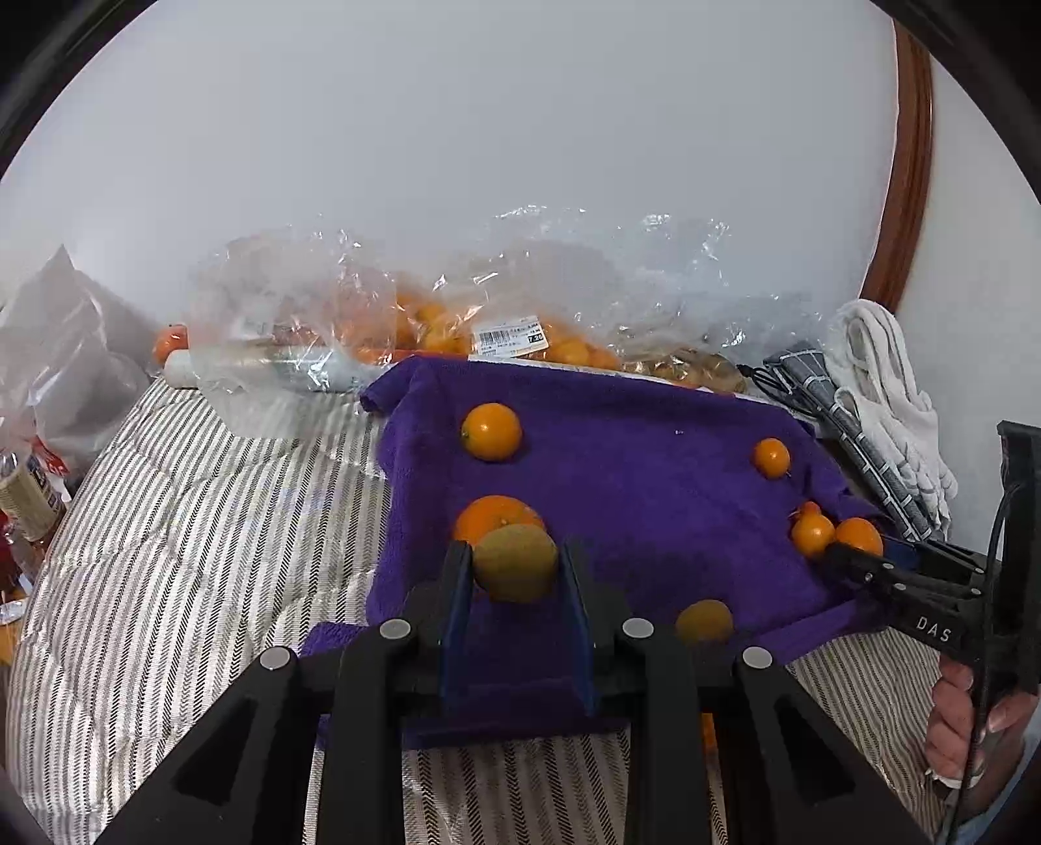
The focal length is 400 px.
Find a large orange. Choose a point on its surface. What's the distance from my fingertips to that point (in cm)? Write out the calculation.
Where the fingertips would meet: pixel (513, 555), depth ≈ 13.1 cm
Large orange: pixel (486, 515), depth ≈ 16.4 cm
Ahead = object depth - fingertip depth = 16.4 - 13.1 = 3.3 cm
Right of the fingertips ≈ -1.1 cm
Down from the fingertips ≈ -0.8 cm
Straight-line distance = sqrt(ahead^2 + right^2 + down^2) = sqrt(3.3^2 + (-1.1)^2 + (-0.8)^2) = 3.6 cm
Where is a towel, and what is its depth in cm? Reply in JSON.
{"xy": [637, 470], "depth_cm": 25.4}
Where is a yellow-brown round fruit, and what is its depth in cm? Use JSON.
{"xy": [514, 558], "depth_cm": 11.0}
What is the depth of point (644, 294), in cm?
34.9
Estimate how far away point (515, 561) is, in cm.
10.9
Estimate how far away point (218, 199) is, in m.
0.255
